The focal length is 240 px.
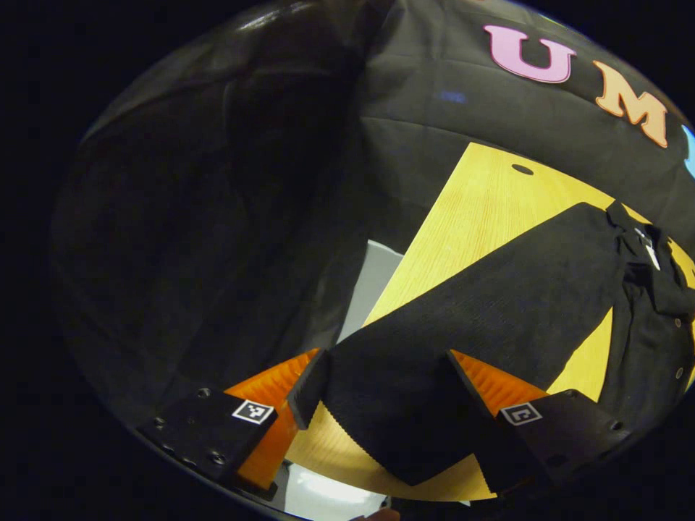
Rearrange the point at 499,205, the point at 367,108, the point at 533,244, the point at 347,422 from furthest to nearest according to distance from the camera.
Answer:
the point at 367,108 → the point at 499,205 → the point at 533,244 → the point at 347,422

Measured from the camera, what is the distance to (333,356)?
0.438 feet

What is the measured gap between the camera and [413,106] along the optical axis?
0.583m

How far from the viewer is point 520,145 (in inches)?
18.67

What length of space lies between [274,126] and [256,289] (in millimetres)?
374

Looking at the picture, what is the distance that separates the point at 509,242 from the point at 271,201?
0.423 m

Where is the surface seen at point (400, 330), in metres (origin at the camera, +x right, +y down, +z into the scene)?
(0.034, 0.053, 0.142)

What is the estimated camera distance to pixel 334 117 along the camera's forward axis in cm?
53.3

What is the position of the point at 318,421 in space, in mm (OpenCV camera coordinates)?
(-22, 105, 102)

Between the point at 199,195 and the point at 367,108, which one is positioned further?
the point at 367,108

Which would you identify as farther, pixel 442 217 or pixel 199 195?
pixel 199 195

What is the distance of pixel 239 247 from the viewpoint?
15.36 inches

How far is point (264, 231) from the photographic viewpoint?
450 mm

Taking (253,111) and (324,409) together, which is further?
(253,111)

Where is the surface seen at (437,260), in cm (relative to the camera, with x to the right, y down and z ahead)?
(7.8, 0.0, 18.8)

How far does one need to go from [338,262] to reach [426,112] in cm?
67.8

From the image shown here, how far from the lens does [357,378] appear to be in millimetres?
121

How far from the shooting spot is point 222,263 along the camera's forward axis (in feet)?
1.179

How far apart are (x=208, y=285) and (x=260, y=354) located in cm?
27.3

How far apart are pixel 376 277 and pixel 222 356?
0.758 meters

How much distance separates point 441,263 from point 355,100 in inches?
29.95

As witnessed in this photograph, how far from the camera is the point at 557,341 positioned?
111mm

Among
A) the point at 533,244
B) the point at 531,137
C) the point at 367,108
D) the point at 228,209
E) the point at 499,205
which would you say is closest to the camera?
the point at 533,244
